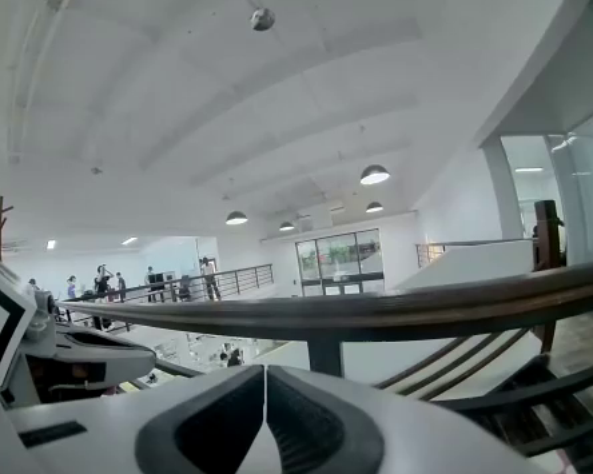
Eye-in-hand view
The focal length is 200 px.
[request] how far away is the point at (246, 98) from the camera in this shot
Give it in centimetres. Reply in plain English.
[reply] The distance from the camera to the point at (246, 98) is 274.2 centimetres.
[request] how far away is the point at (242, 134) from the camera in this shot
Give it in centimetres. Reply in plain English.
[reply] The distance from the camera to the point at (242, 134) is 348.4 centimetres.
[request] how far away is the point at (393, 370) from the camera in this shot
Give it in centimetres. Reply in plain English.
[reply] The distance from the camera to the point at (393, 370) is 158.0 centimetres.
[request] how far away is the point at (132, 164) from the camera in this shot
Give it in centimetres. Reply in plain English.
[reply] The distance from the camera to the point at (132, 164) is 322.7 centimetres.
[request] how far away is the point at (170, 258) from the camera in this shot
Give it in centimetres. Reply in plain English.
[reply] The distance from the camera to the point at (170, 258) is 468.0 centimetres.
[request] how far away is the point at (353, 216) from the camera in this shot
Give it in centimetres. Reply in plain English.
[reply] The distance from the camera to the point at (353, 216) is 598.0 centimetres.
